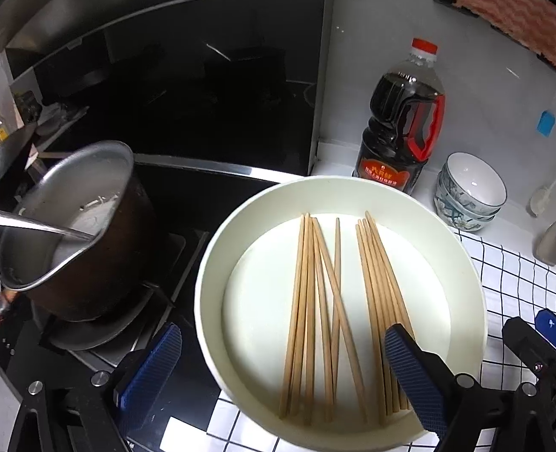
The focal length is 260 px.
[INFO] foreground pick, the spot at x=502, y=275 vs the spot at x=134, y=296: The spot at x=134, y=296
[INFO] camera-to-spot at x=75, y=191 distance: 26.9 centimetres
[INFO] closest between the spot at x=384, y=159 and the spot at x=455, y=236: The spot at x=455, y=236
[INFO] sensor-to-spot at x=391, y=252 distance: 30.6 centimetres
